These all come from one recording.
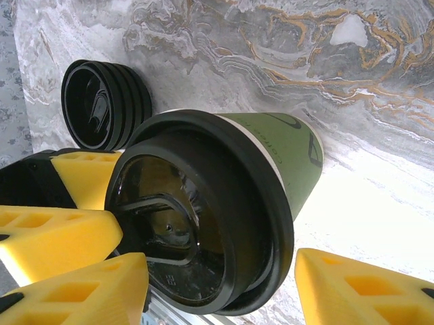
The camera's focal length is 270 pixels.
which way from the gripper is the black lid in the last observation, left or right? left
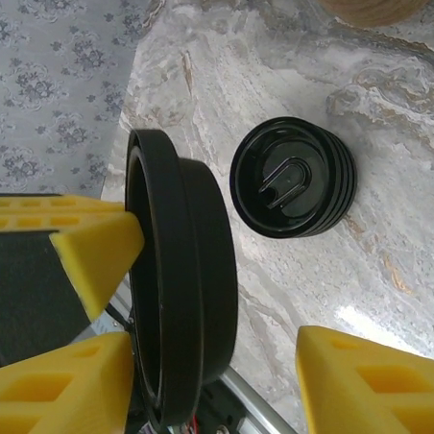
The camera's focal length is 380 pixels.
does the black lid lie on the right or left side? right
